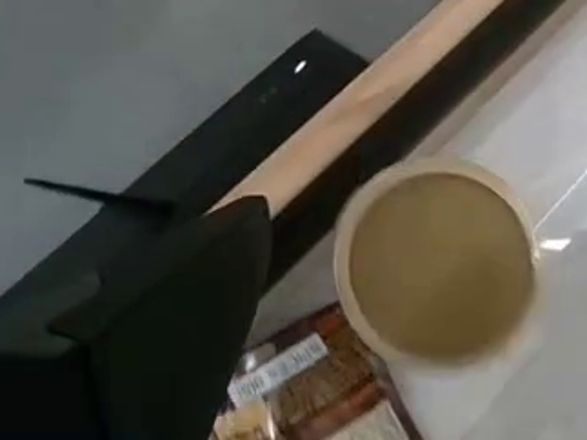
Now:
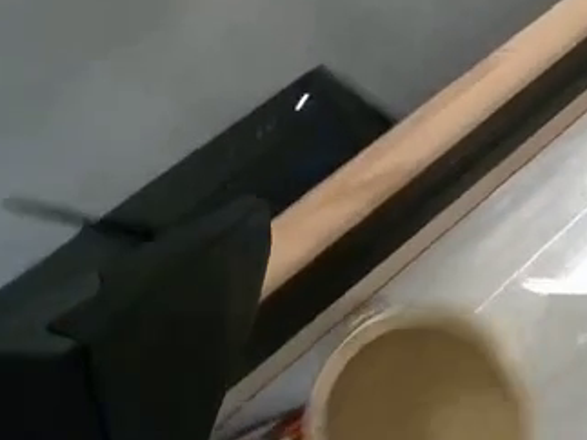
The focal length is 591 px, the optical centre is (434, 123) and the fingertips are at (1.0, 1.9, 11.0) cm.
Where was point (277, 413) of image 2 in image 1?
[305, 315]
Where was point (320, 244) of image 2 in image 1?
[325, 161]
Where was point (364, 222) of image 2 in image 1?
[363, 138]
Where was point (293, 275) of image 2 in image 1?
[303, 191]
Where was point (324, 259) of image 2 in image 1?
[328, 174]
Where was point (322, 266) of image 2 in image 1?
[328, 180]
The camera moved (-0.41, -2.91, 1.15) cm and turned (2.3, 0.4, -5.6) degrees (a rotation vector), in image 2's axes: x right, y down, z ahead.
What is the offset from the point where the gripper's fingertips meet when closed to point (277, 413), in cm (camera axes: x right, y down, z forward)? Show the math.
Match in image 1: (305, 315)
Lens distortion: small
With the camera's turn undone = (305, 315) rotated by (-2.3, -0.4, 5.6) degrees = (279, 328)
Disparity in y = 328 - 413 = -85 px
Pixels from centre = 328 - 123 = 205 px
Depth = (focal length * move down - pixels from centre * move ahead) / disparity = (591 * (-2.91) - 205 * 1.15) / (-85) = (-1719.81 - 235.75) / (-85) = -1955.56 / (-85) = 23.0 cm
Right of the camera: about -6.2 cm
Down from the camera: about 11.5 cm
Offset = (right, down, depth) - fingertips = (-6.2, 11.5, 23.0) - (1.0, 1.9, 11.0) = (-7.2, 9.6, 12.0) cm
Is that point where the fingertips would close? no
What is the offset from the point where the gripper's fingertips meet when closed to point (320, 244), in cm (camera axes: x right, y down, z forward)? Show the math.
Match in image 1: (325, 161)
Lens distortion: small
With the camera's turn undone = (325, 161) rotated by (-2.3, -0.4, 5.6) degrees = (316, 174)
Disparity in y = 174 - 244 = -70 px
Pixels from centre = 174 - 123 = 51 px
Depth = (focal length * move down - pixels from centre * move ahead) / disparity = (591 * (-2.91) - 51 * 1.15) / (-70) = (-1719.81 - 58.65) / (-70) = -1778.46 / (-70) = 25.4 cm
Right of the camera = (x - centre x) * depth / focal length = (320 - 434) * 25.4 / 591 = -4.9 cm
Down from the camera = (y - centre y) * depth / focal length = (244 - 123) * 25.4 / 591 = 5.2 cm
Offset = (right, down, depth) - fingertips = (-4.9, 5.2, 25.4) - (1.0, 1.9, 11.0) = (-5.9, 3.3, 14.4) cm
Is that point where the fingertips would close? no
